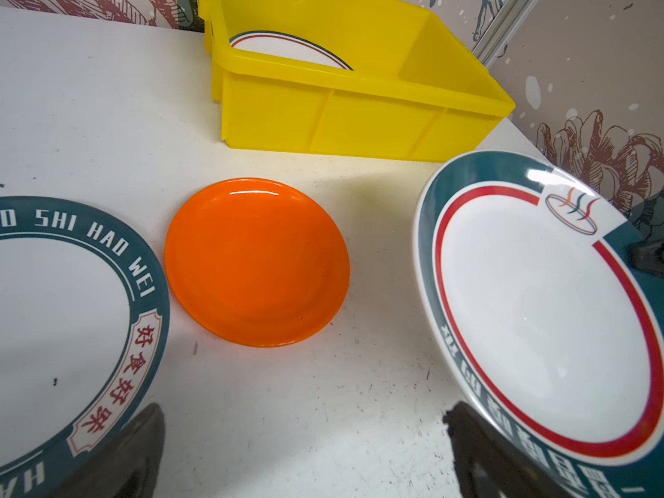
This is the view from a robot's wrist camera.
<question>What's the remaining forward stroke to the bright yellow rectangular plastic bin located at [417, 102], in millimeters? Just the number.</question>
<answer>292</answer>
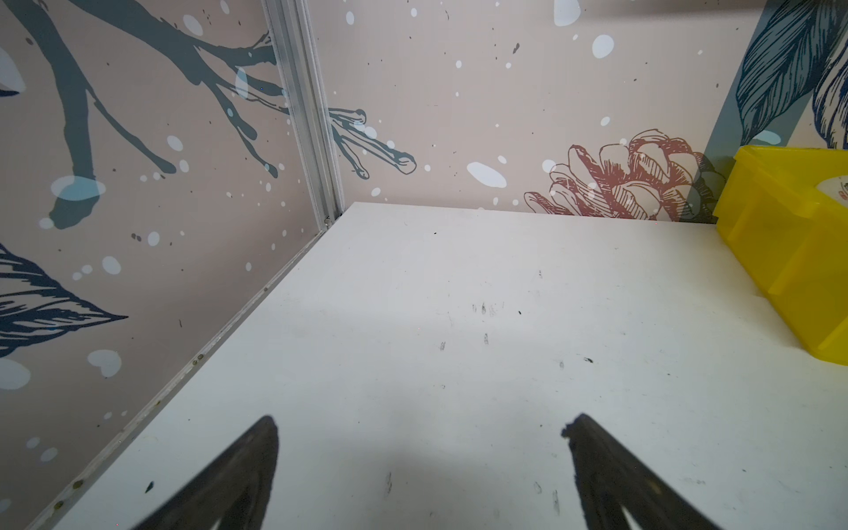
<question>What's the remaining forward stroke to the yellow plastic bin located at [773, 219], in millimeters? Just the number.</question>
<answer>214</answer>
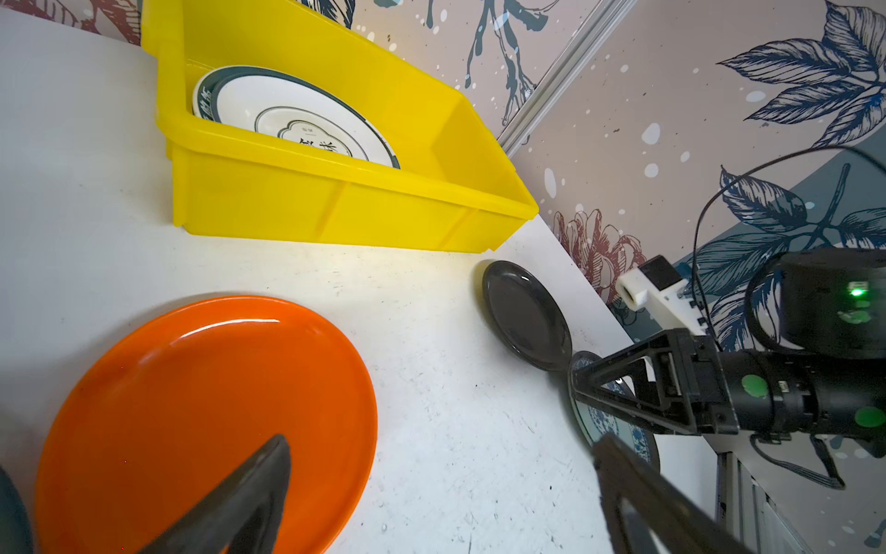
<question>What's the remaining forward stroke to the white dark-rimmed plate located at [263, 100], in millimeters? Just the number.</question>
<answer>296</answer>
